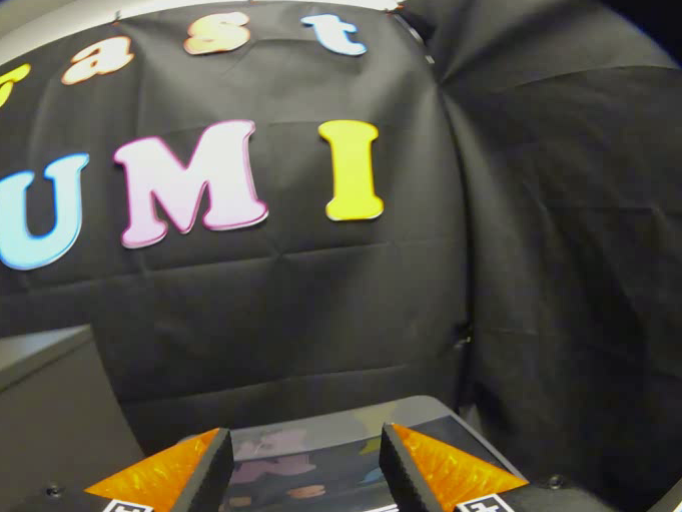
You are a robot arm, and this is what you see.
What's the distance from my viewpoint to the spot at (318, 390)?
0.75 metres.

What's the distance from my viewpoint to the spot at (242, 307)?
0.71 metres.

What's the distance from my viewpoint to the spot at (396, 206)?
0.85 metres.

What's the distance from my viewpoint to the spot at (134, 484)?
0.06 metres.

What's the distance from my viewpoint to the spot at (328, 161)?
0.80 metres.

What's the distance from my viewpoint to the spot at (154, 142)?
0.67 metres.

